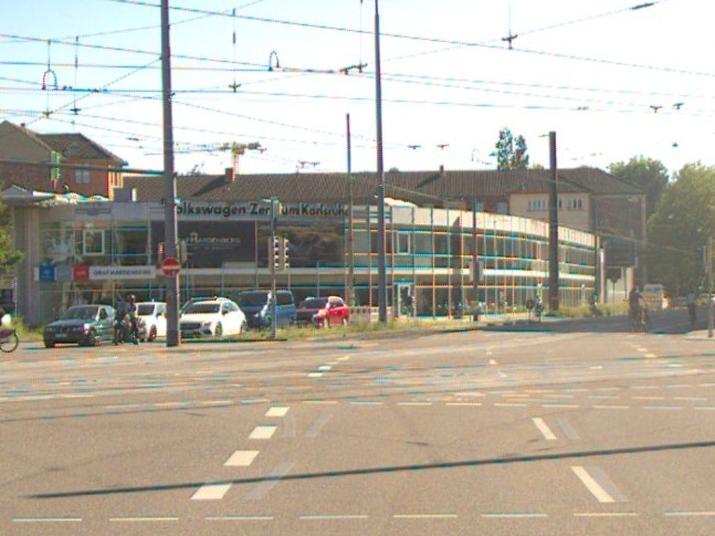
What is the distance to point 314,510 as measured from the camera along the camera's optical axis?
1379 cm

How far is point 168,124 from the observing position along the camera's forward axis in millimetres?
57592

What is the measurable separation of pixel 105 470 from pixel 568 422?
7.53 meters

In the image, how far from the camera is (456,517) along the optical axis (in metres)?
13.3

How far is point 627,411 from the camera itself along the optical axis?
24022 millimetres

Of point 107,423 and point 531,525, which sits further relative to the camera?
point 107,423

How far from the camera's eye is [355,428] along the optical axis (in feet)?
70.8

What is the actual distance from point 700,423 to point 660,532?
10166 millimetres

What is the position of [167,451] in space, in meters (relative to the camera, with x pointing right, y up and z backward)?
(-1.99, -1.84, -18.82)

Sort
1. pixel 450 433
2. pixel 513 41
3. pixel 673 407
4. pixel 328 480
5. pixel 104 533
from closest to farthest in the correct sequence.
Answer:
pixel 104 533 → pixel 328 480 → pixel 450 433 → pixel 673 407 → pixel 513 41

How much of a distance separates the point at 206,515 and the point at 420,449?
5.72 m

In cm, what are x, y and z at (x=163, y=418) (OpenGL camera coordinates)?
(-248, -183, -2286)

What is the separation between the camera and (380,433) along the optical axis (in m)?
20.8

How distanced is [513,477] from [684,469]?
2040 millimetres

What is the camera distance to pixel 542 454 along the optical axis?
1832 centimetres

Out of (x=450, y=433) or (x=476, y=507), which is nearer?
(x=476, y=507)

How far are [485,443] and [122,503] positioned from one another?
21.2 ft

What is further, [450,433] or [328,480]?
[450,433]

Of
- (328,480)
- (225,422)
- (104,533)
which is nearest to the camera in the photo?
(104,533)

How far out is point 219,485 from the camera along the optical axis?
50.8 feet

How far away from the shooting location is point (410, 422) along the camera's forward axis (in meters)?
22.3

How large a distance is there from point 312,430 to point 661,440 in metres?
4.19

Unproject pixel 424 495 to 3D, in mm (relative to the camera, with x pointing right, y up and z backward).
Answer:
(554, -1792, -14686)
